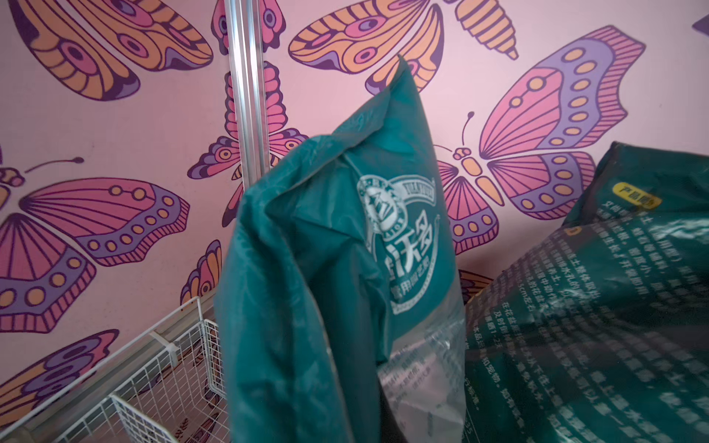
Operator: What's the z-distance of the point at (637, 19) from the camera (centimeters)?
Robot: around 22 centimetres
Operator: Estimate depth: the point at (456, 14). In centimeters, please.
Robot: around 27 centimetres
Operator: What is the depth value of the point at (452, 129) (centimeters)?
Robot: around 31 centimetres
Operator: Please report the distance between the lens and the point at (269, 43). In centimeters, please.
Robot: around 37 centimetres
